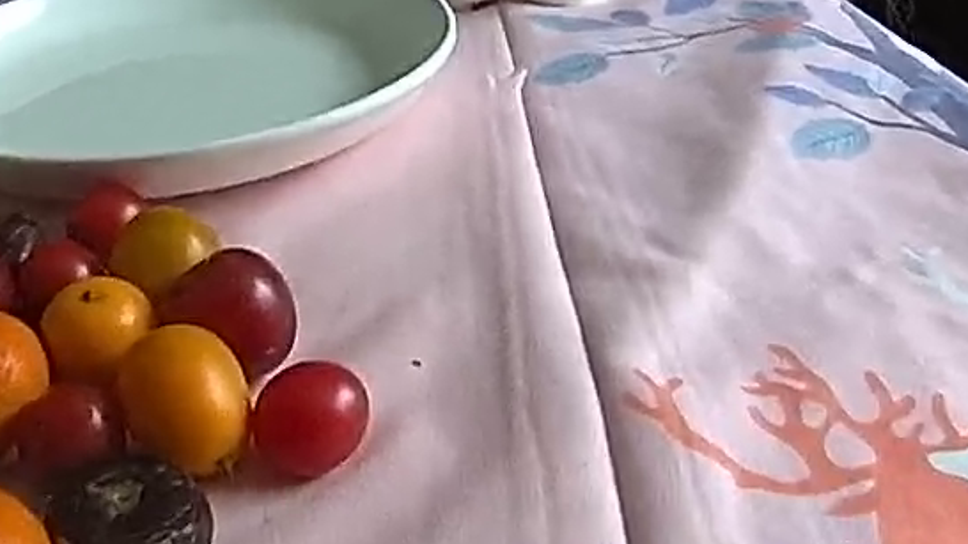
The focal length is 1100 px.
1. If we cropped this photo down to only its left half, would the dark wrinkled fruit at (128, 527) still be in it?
yes
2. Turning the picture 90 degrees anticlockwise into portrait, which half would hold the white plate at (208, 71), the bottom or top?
bottom
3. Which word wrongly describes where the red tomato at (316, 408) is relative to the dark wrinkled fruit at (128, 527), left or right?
left
